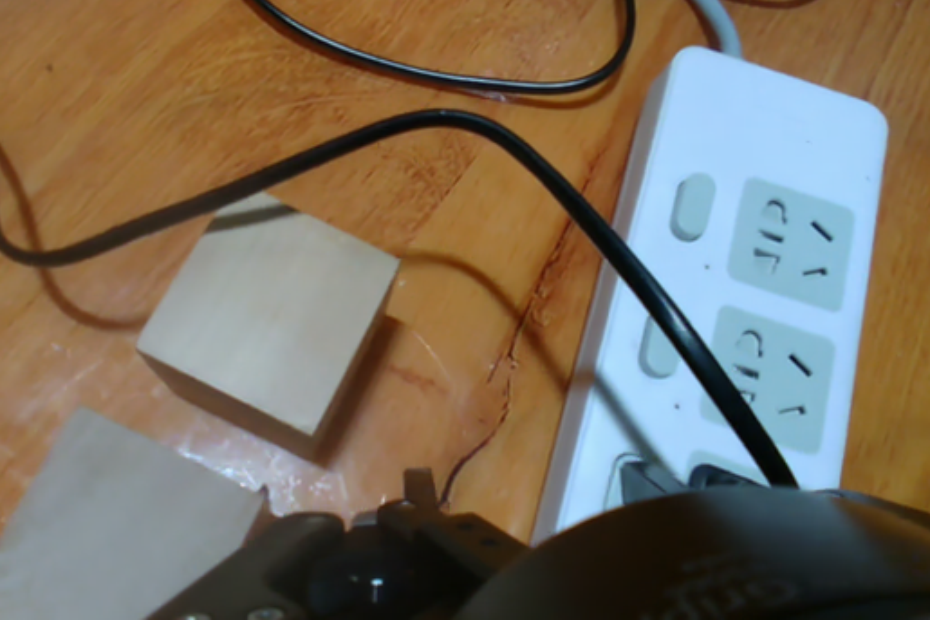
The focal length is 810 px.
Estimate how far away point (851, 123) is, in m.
0.25
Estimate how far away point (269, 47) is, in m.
0.28
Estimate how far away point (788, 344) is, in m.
0.23
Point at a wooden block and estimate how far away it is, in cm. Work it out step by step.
Pixel: (259, 329)
Edge pixels: (178, 273), (356, 361)
Size in the image = √((356 − 178)² + (361 − 273)²) = 199 px
True size ≈ 4.9 cm
Distance from the camera = focal length × true size ÷ size in the image = 810 × 4.9 ÷ 199 = 19.9 cm
